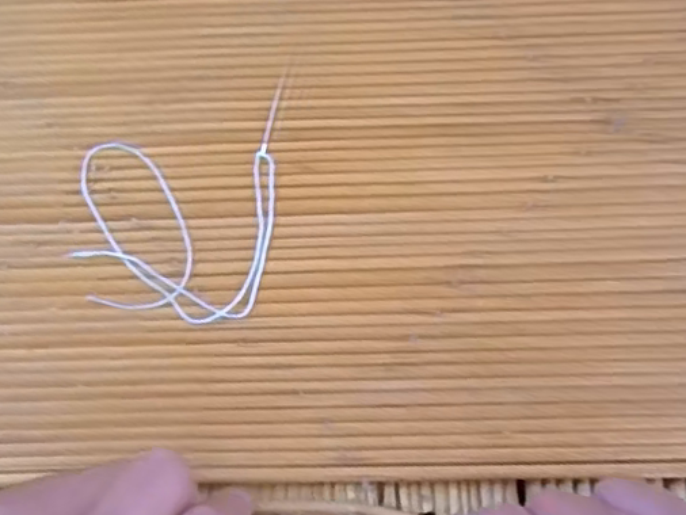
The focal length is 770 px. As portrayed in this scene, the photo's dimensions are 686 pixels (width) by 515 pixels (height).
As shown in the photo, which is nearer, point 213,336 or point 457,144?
point 213,336

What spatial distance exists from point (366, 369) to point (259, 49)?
14.5 cm

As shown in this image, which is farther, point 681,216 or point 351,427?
point 681,216

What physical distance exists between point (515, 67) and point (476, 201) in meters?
0.064

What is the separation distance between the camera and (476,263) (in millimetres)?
319

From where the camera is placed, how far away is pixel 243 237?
1.015 ft

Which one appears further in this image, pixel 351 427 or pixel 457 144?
pixel 457 144

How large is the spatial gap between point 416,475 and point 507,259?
3.55 inches

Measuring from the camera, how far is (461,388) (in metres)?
0.304

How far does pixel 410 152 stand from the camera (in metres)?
0.333

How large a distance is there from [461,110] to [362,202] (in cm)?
6.1

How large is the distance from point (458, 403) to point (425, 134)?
111 millimetres

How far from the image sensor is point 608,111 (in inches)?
13.42

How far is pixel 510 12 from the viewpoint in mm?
351

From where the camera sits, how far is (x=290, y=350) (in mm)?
302

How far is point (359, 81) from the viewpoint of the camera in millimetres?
339

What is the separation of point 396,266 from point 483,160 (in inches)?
2.35

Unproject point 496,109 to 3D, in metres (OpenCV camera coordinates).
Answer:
(0.062, -0.064, 0.341)

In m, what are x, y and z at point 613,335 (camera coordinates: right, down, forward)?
(0.098, 0.028, 0.317)

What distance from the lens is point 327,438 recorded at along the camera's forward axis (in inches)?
11.58

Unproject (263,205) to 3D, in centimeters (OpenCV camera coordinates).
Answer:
(-3.3, -2.2, 31.3)
